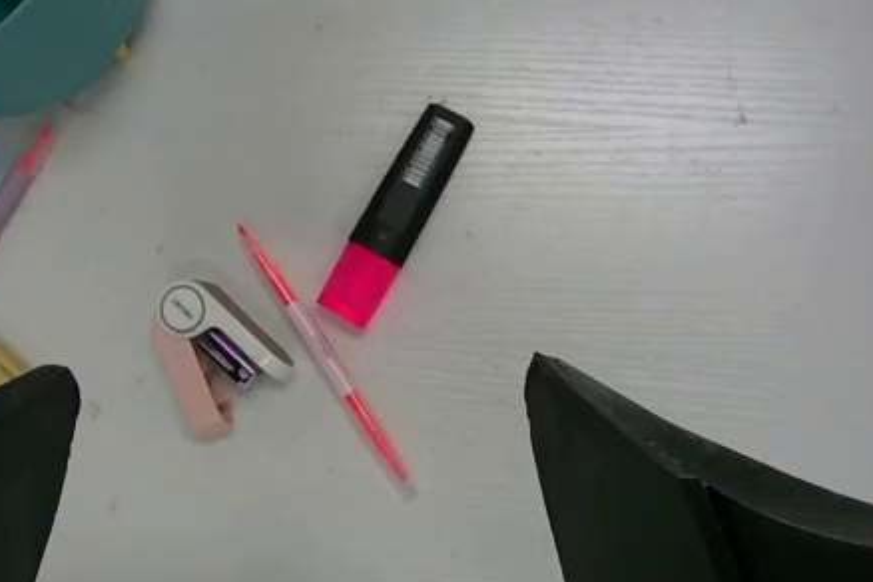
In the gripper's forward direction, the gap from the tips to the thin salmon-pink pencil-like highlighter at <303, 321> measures 13.6cm.
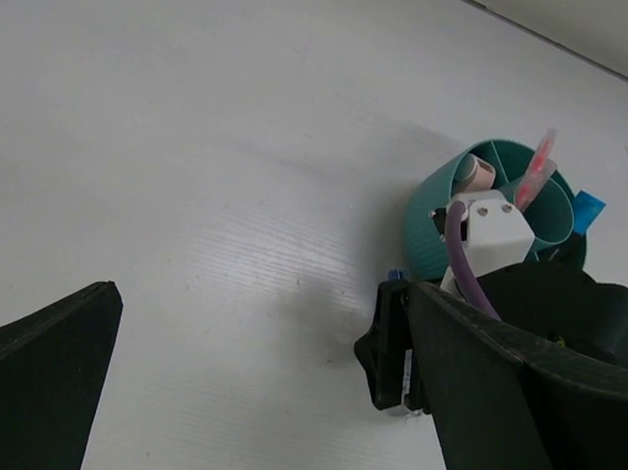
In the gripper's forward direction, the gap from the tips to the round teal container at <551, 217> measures 19.1cm.
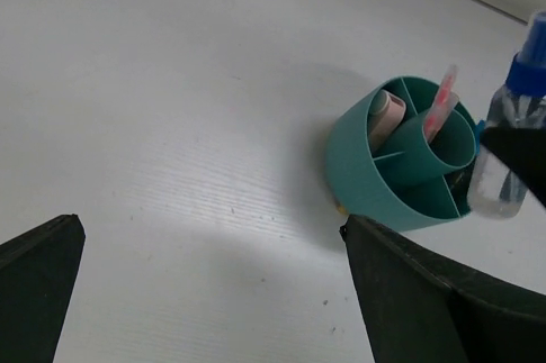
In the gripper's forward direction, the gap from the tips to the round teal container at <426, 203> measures 17.2cm.
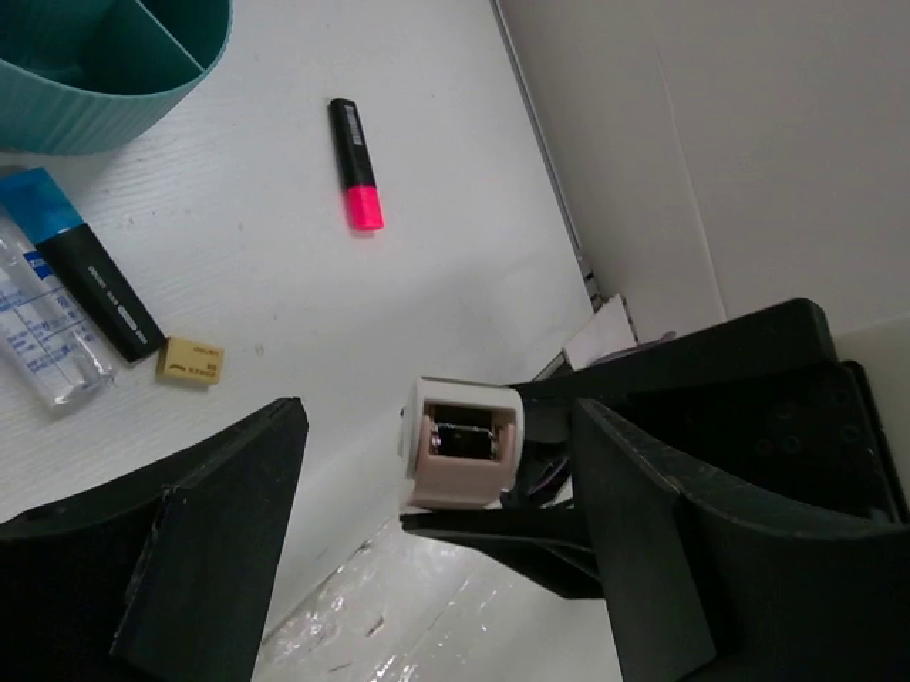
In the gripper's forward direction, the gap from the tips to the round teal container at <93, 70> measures 20.3cm.
